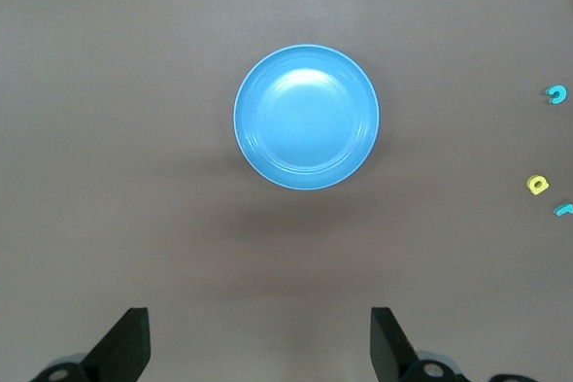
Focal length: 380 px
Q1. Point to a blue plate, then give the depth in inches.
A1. 306,116, 20.7 in

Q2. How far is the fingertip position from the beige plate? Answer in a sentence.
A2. I can't find the beige plate in this picture.

